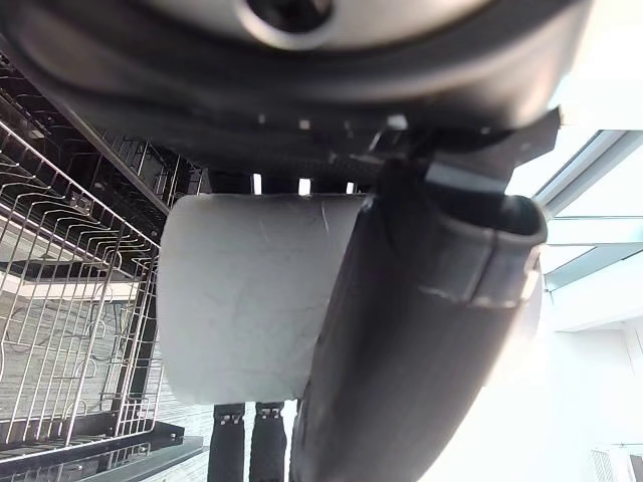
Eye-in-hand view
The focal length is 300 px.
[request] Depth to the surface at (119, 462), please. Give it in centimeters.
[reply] Approx. 38.3 centimeters
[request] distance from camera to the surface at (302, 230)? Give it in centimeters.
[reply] Approx. 9.1 centimeters
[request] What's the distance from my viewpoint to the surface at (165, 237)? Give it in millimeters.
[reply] Approx. 88 millimeters
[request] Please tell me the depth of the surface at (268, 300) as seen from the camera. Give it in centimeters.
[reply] Approx. 8.7 centimeters
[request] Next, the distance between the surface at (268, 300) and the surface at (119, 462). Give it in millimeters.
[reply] Approx. 463 millimeters
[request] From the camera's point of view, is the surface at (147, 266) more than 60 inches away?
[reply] No
